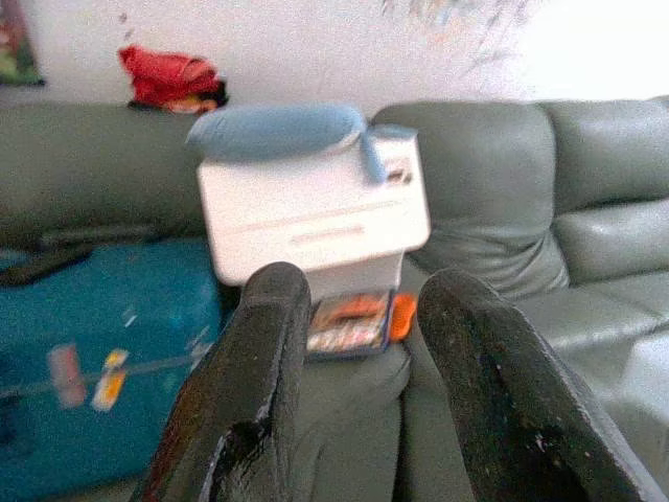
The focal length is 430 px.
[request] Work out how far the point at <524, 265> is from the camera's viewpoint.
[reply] 113.5cm
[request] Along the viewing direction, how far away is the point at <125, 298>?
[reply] 55.3cm
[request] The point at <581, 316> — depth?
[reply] 98.0cm
